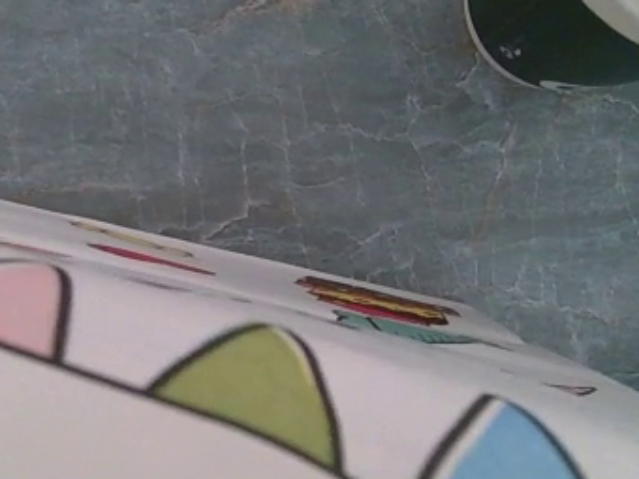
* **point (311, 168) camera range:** 9.9in
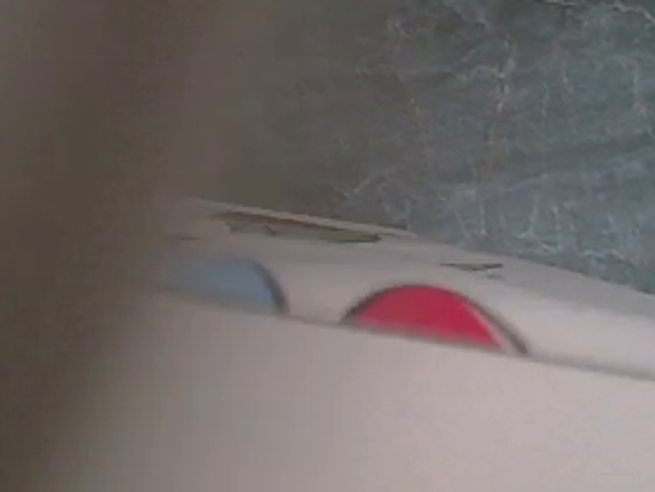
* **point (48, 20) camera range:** 10.4in
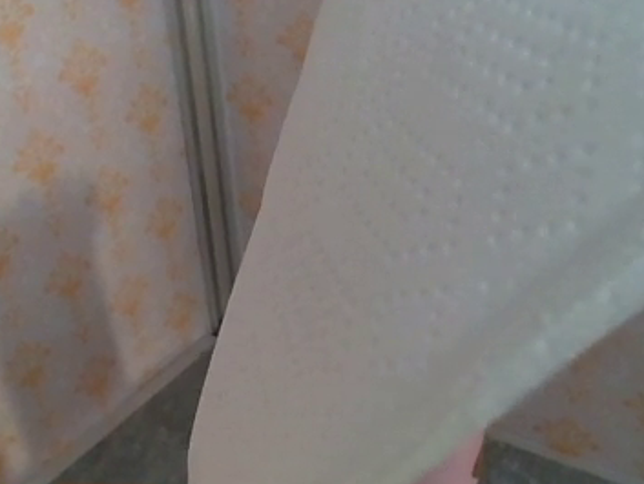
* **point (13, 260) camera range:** 24.5in
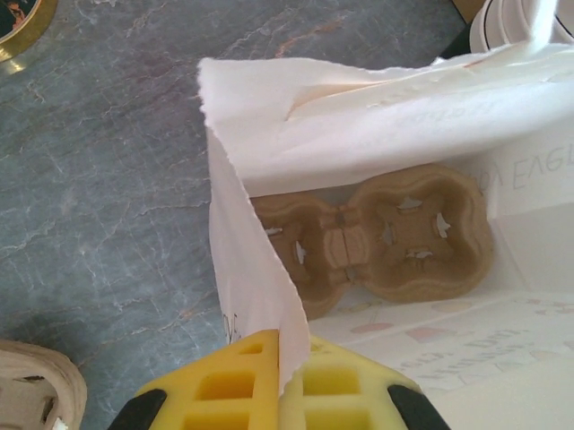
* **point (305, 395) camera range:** 2.4in
